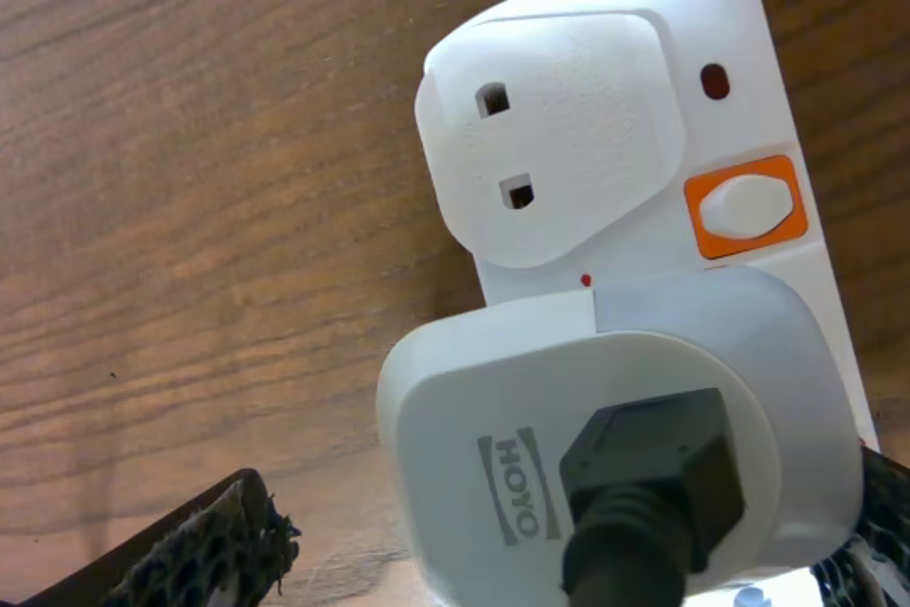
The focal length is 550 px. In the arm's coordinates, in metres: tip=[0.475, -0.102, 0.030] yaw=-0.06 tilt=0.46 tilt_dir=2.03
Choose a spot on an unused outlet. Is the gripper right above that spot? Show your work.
Unused outlet: pixel (550, 135)
Spot straight below the gripper: (509, 501)
Offset right in the image ≈ 0.004 m
Offset up in the image ≈ 0.065 m
Image right, in the arm's axes = (cos(yaw), sin(yaw)) = (cos(-0.06), sin(-0.06)) = (0.998, -0.060)
Image up, in the arm's axes = (-sin(yaw), cos(yaw)) = (0.060, 0.998)
Move = offset right · image right + offset up · image up = 0.004 · (0.998, -0.060) + 0.065 · (0.060, 0.998) = (0.008, 0.065) m
Target = tip + move = (0.475, -0.102) + (0.008, 0.065) = (0.483, -0.037) m
Length of the move = √(0.008² + 0.065²) = 0.065 m
Lined up (within 0.02 m)? 0.065 ≥ 0.02, so no
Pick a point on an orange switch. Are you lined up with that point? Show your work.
Orange switch: pixel (747, 208)
Spot straight below the gripper: (509, 501)
Offset right in the image ≈ 0.041 m
Offset up in the image ≈ 0.052 m
Image right, in the arm's axes = (cos(yaw), sin(yaw)) = (cos(-0.06), sin(-0.06)) = (0.998, -0.060)
Image up, in the arm's axes = (-sin(yaw), cos(yaw)) = (0.060, 0.998)
Move = offset right · image right + offset up · image up = 0.041 · (0.998, -0.060) + 0.052 · (0.060, 0.998) = (0.044, 0.049) m
Target = tip + move = (0.475, -0.102) + (0.044, 0.049) = (0.519, -0.053) m
Length of the move = √(0.044² + 0.049²) = 0.066 m
Lined up (within 0.02 m)? 0.066 ≥ 0.02, so no
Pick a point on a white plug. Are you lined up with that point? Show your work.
White plug: pixel (550, 388)
Spot straight below the gripper: (509, 501)
Offset right in the image ≈ 0.010 m
Offset up in the image ≈ 0.023 m
Image right, in the arm's axes = (cos(yaw), sin(yaw)) = (cos(-0.06), sin(-0.06)) = (0.998, -0.060)
Image up, in the arm's axes = (-sin(yaw), cos(yaw)) = (0.060, 0.998)
Move = offset right · image right + offset up · image up = 0.010 · (0.998, -0.060) + 0.023 · (0.060, 0.998) = (0.011, 0.022) m
Target = tip + move = (0.475, -0.102) + (0.011, 0.022) = (0.486, -0.080) m
Length of the move = √(0.011² + 0.022²) = 0.025 m
Lined up (within 0.02 m)? 0.025 ≥ 0.02, so no
